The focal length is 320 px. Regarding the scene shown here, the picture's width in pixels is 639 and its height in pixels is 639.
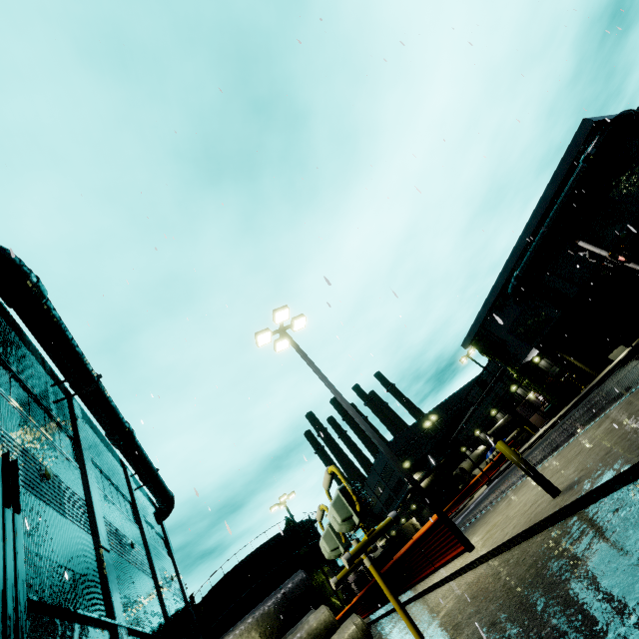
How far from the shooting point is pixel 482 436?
5138cm

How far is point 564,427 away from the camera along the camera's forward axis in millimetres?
18672

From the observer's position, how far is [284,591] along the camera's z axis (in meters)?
15.0

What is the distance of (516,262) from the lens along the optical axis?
28062 mm

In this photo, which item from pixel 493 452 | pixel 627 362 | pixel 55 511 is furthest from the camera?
pixel 493 452

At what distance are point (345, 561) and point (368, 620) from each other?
2138 cm

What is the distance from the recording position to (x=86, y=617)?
331 inches

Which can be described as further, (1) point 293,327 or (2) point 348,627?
(1) point 293,327

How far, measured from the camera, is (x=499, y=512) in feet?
32.6

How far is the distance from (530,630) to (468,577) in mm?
4995

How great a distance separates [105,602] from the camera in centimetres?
1028

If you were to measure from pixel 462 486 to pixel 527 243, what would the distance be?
39356 millimetres

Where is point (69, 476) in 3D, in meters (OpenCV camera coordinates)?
(-9.27, 5.83, 11.84)

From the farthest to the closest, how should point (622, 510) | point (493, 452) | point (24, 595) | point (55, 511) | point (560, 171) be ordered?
point (493, 452) → point (560, 171) → point (55, 511) → point (622, 510) → point (24, 595)

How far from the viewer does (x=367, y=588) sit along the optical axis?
693 inches

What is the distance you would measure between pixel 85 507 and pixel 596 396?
25.4 metres

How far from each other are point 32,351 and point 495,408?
52500 millimetres

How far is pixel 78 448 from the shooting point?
1379 cm

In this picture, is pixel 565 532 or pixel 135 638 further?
pixel 135 638

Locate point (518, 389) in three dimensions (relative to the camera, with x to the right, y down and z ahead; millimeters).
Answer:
(26964, 9529, 43250)

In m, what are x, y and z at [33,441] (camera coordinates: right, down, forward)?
(-9.14, 3.91, 10.21)

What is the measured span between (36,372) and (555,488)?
17416 millimetres

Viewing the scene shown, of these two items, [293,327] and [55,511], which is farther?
[293,327]
